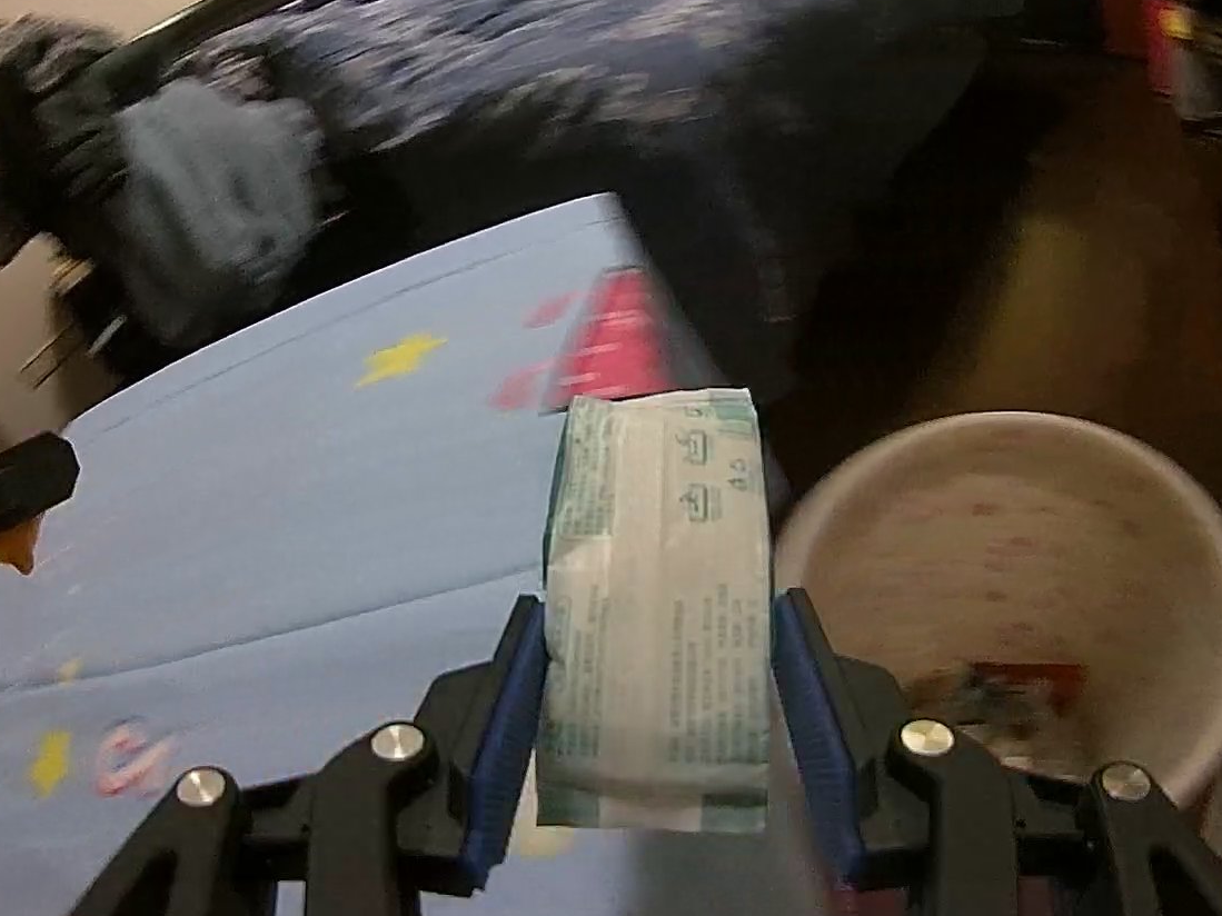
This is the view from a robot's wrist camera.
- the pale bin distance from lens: 38.5 centimetres
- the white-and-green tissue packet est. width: 3.9 centimetres
